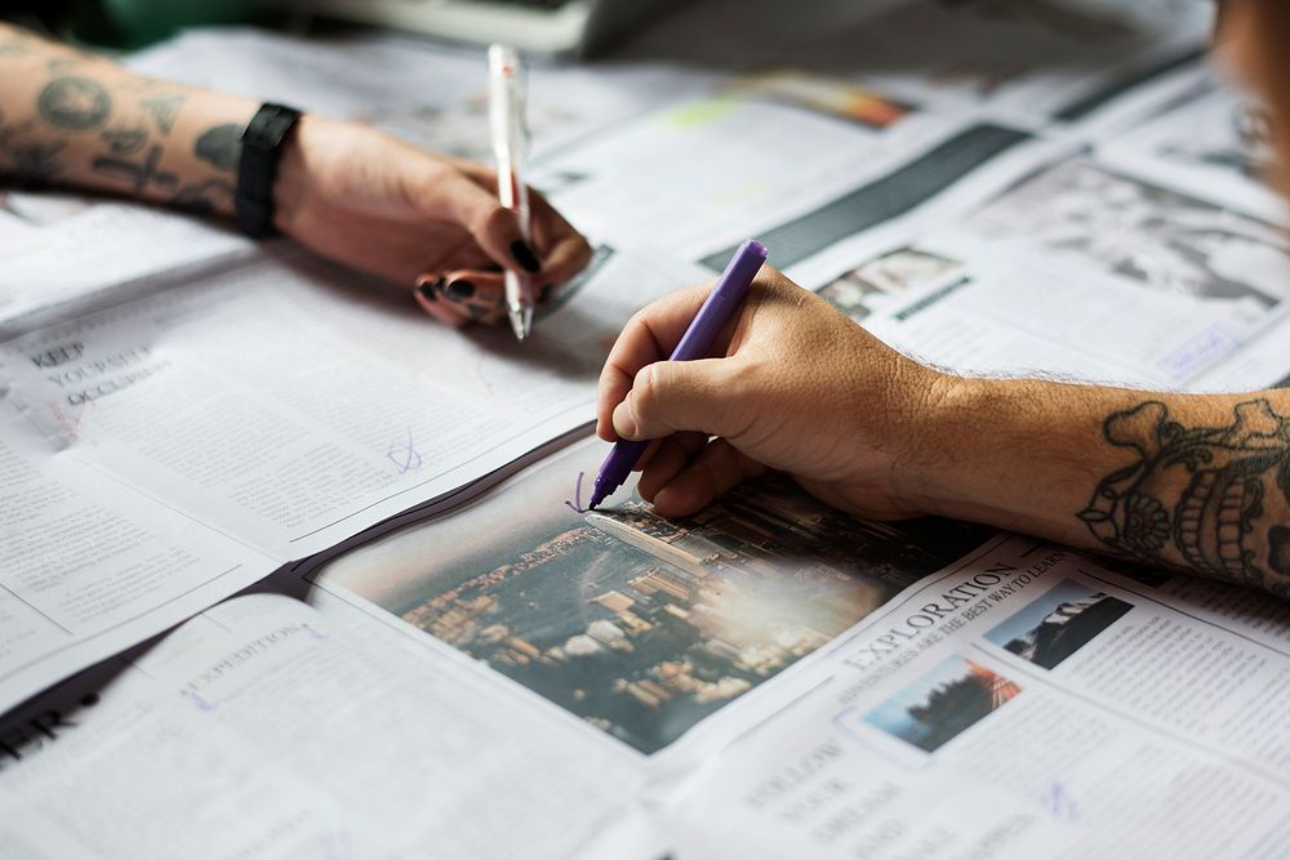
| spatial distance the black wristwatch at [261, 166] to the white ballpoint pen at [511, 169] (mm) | 133 |
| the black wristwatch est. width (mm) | 19 |
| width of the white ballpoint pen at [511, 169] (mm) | 11 |
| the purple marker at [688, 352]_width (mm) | 10 |
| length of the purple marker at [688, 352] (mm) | 124 |
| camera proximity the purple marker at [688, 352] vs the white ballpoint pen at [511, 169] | purple marker |
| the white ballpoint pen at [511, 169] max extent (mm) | 136 |
